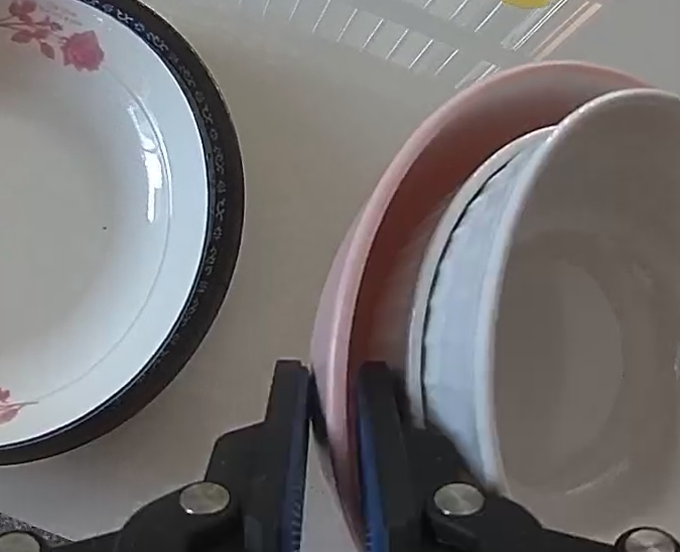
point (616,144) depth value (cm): 13.4
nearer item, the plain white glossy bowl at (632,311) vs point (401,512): point (401,512)
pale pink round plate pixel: (392,202)
